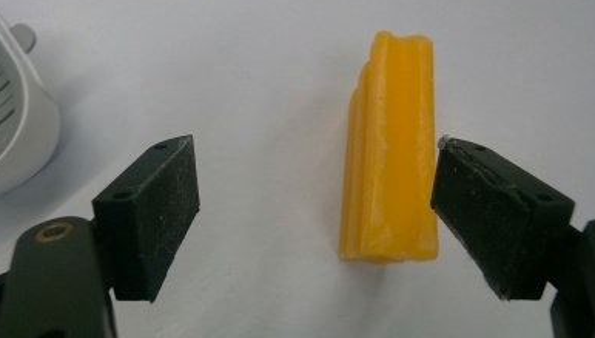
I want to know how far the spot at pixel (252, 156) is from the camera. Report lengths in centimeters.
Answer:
about 21.3 cm
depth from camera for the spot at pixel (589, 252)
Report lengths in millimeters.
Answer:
about 64 mm
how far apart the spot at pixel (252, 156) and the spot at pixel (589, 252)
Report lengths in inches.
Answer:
about 6.8 in
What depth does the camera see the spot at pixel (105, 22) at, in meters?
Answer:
about 0.242 m
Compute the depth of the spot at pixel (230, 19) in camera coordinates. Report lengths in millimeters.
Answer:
about 245 mm
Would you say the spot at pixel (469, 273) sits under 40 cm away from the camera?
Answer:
yes
